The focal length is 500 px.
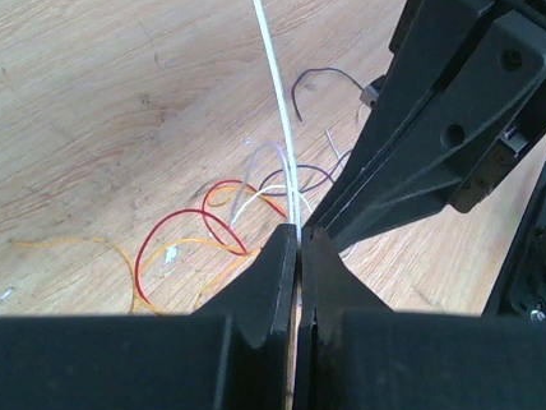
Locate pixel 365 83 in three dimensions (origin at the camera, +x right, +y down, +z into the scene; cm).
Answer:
(10.0, -13.1, 53.0)

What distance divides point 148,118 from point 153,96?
0.022 metres

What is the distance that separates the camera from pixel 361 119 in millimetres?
505

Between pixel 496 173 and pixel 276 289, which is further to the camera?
pixel 496 173

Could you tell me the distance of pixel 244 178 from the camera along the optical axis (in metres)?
0.420

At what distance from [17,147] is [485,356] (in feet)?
1.241

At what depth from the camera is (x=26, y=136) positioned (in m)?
0.359

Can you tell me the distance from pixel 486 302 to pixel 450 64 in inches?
14.38

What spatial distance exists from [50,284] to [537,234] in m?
0.480

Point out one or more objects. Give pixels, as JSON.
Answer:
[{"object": "zip tie", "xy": [265, 41]}]

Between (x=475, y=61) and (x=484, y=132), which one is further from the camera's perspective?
(x=484, y=132)

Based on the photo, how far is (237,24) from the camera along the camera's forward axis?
1.593 ft

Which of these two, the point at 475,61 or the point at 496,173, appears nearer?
the point at 475,61

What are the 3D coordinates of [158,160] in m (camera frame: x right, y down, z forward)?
(-0.089, -0.035, 0.395)

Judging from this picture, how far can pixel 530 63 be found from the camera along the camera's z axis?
157 mm

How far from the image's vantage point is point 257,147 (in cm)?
43.8

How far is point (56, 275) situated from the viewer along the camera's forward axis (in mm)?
333

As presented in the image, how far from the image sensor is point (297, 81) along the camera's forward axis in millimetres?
489
